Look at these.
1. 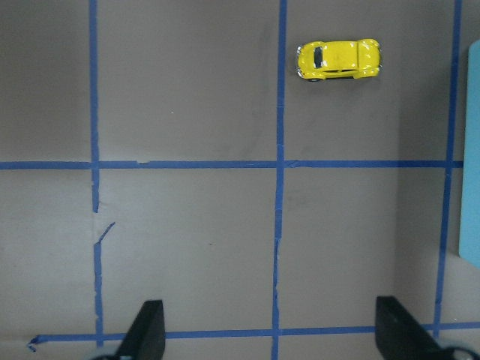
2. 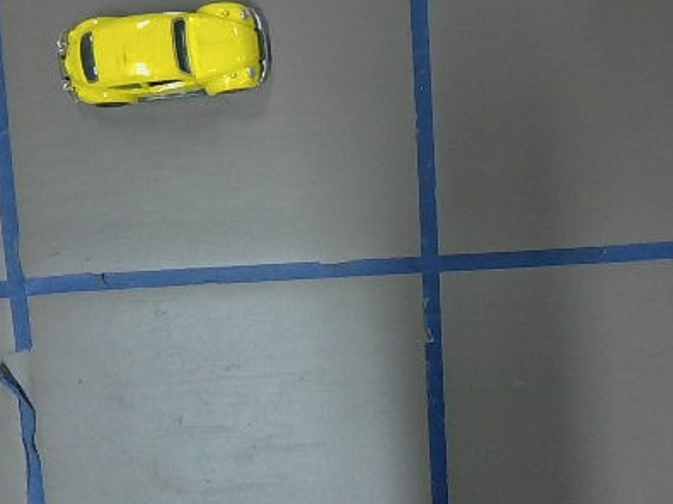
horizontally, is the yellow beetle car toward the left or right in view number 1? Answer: right
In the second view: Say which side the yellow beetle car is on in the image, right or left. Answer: left
